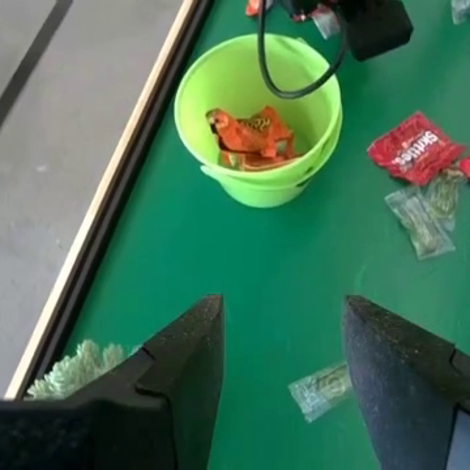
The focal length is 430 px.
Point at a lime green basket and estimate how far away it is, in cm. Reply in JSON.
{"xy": [223, 85], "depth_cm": 42.9}
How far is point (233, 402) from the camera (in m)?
0.408
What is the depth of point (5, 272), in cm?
141.9
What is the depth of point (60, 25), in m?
1.745
